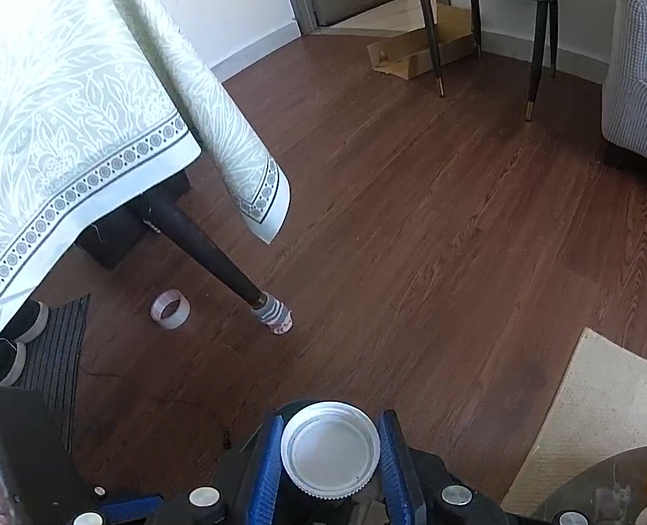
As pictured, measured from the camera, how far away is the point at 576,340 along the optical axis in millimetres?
578

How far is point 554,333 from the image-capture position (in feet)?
1.961

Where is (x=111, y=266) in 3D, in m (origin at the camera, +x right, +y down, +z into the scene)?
(-0.595, -0.006, 0.998)

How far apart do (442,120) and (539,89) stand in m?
0.422

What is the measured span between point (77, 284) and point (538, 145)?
4.444ft

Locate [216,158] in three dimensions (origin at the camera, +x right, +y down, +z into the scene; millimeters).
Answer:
(-110, -110, 390)

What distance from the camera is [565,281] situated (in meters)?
0.654

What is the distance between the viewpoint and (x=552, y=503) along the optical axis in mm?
333

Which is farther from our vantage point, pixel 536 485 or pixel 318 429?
pixel 536 485

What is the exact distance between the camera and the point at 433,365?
0.622 metres

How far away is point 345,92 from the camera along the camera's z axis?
50.95 inches

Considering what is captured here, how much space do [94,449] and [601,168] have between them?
1378 millimetres

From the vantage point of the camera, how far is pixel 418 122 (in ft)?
3.547

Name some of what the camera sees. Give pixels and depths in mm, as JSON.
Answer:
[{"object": "cream rug", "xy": [619, 400], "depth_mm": 486}, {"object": "white-capped bottle", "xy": [330, 454], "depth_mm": 115}]

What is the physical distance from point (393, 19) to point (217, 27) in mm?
878

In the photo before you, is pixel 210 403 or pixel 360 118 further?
pixel 360 118

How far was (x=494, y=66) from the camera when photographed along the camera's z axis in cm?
124.3

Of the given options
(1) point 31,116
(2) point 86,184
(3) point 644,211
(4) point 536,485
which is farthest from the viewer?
(3) point 644,211
